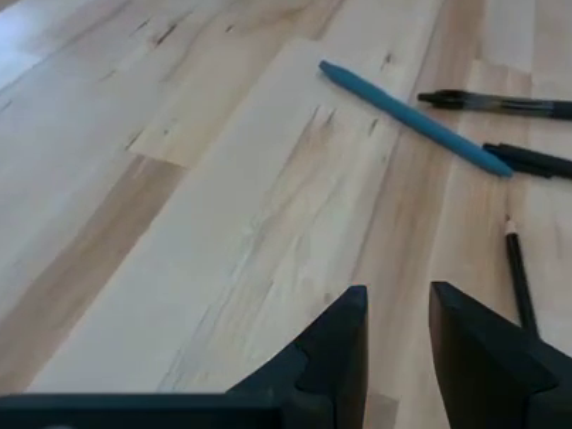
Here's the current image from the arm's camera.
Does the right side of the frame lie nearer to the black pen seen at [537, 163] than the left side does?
yes
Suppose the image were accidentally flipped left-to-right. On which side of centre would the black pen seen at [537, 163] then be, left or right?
left
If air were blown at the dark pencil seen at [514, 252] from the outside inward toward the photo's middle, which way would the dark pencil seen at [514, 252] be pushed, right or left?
left
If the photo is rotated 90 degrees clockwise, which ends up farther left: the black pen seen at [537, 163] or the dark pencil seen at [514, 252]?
the dark pencil
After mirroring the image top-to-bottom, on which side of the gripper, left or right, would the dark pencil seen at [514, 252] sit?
right
